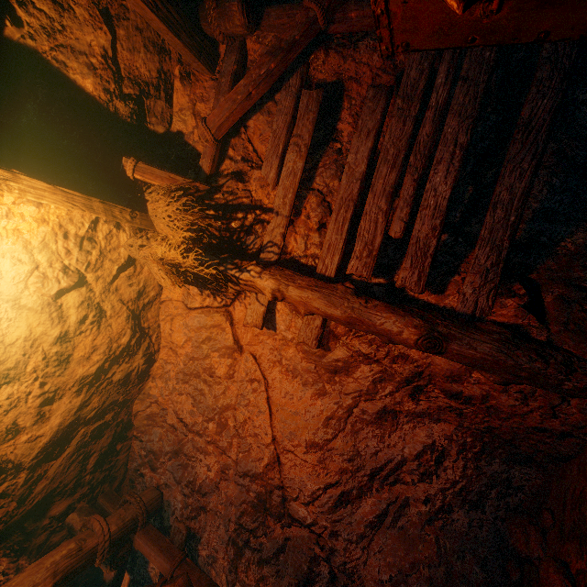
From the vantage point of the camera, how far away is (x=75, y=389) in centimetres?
333

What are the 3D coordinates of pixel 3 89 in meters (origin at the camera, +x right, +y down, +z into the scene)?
(-2.24, -1.58, 2.27)

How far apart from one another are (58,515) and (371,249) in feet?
16.1

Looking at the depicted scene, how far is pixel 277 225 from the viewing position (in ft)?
10.7

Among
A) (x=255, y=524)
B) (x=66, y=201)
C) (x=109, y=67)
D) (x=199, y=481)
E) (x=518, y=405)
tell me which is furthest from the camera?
(x=199, y=481)

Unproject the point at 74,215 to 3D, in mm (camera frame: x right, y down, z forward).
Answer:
(-2137, -757, 2867)

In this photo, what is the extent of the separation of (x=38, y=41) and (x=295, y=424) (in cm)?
423

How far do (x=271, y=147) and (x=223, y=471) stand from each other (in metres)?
4.12

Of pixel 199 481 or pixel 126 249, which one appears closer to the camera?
pixel 126 249

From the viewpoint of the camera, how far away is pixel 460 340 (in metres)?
2.21

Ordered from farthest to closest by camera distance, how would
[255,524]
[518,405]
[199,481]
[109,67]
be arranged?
[199,481] > [255,524] > [109,67] > [518,405]

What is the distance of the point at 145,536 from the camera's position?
369 centimetres

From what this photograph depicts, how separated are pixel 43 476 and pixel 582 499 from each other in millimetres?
4936

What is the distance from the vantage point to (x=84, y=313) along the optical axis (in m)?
3.20

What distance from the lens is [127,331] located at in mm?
3703

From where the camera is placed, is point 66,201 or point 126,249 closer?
point 66,201

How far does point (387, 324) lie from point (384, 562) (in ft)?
8.51

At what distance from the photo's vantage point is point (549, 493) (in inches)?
92.5

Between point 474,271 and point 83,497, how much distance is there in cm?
539

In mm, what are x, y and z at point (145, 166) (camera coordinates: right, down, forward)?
(-1515, -1299, 3002)

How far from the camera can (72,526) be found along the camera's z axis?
372 centimetres

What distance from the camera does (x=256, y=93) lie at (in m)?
3.02

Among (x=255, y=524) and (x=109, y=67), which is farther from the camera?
(x=255, y=524)
